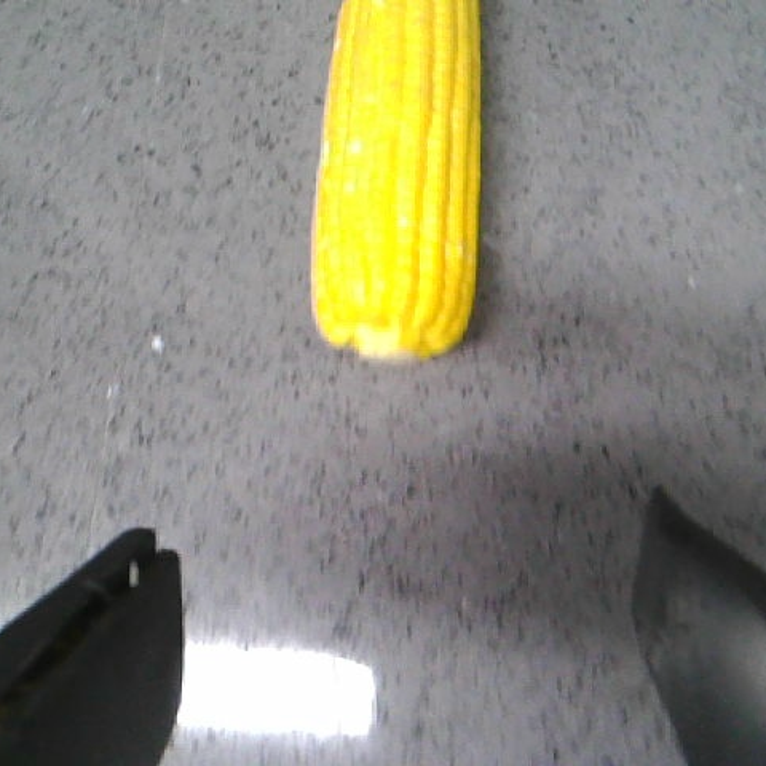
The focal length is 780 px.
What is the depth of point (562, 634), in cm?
24.6
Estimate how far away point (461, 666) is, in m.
0.244
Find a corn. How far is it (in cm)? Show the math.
Pixel: (396, 222)
Opposite edges: (318, 175), (479, 181)
Span in the image = √((479 - 318)² + (181 - 175)²) = 161 px
True span ≈ 5.0 cm
Depth = focal length · true span / span in the image = 780 · 5.0 / 161 = 24.2 cm
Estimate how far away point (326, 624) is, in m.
0.247
